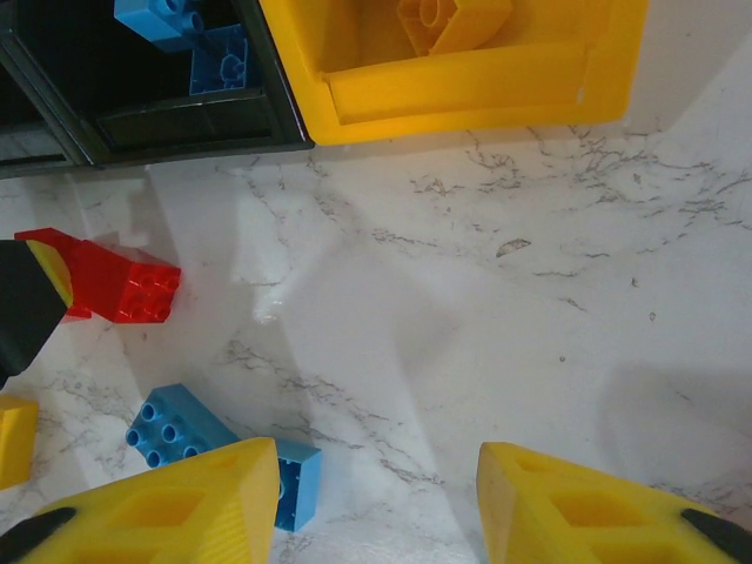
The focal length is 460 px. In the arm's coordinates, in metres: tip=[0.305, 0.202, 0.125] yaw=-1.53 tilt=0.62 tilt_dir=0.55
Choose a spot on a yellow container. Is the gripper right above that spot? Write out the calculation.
Yellow container: pixel (557, 65)
Where the gripper would land: (465, 394)
Gap right in the picture ≈ 0.040 m
Gap up in the picture ≈ 0.116 m
Picture right, in the arm's axes = (cos(yaw), sin(yaw)) = (cos(-1.53), sin(-1.53)) = (0.041, -0.999)
Picture up, in the arm's axes = (-sin(yaw), cos(yaw)) = (0.999, 0.041)
Move = gap right × picture right + gap up × picture up = 0.040 × (0.041, -0.999) + 0.116 × (0.999, 0.041) = (0.118, -0.035) m
Goal = tip + move = (0.305, 0.202) + (0.118, -0.035) = (0.423, 0.167) m
Distance to move = √(0.118² + (-0.035)²) = 0.123 m
Lined up (within 0.02 m)? 0.123 ≥ 0.02, so no
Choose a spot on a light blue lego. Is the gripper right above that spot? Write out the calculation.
Light blue lego: pixel (173, 429)
Where the gripper would land: (465, 394)
Gap right in the picture ≈ -0.138 m
Gap up in the picture ≈ -0.020 m
Picture right, in the arm's axes = (cos(yaw), sin(yaw)) = (cos(-1.53), sin(-1.53)) = (0.041, -0.999)
Picture up, in the arm's axes = (-sin(yaw), cos(yaw)) = (0.999, 0.041)
Move = gap right × picture right + gap up × picture up = -0.138 × (0.041, -0.999) + (-0.020) × (0.999, 0.041) = (-0.026, 0.137) m
Goal = tip + move = (0.305, 0.202) + (-0.026, 0.137) = (0.279, 0.339) m
Distance to move = √((-0.026)² + 0.137²) = 0.139 m
Lined up (within 0.02 m)? 0.139 ≥ 0.02, so no
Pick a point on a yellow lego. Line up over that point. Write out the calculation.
Yellow lego: pixel (19, 411)
Where the gripper would land: (465, 394)
Gap right in the picture ≈ -0.259 m
Gap up in the picture ≈ -0.020 m
Picture right, in the arm's axes = (cos(yaw), sin(yaw)) = (cos(-1.53), sin(-1.53)) = (0.041, -0.999)
Picture up, in the arm's axes = (-sin(yaw), cos(yaw)) = (0.999, 0.041)
Move = gap right × picture right + gap up × picture up = -0.259 × (0.041, -0.999) + (-0.020) × (0.999, 0.041) = (-0.031, 0.258) m
Goal = tip + move = (0.305, 0.202) + (-0.031, 0.258) = (0.274, 0.460) m
Distance to move = √((-0.031)² + 0.258²) = 0.260 m
Lined up already (within 0.02 m)? 0.260 ≥ 0.02, so no
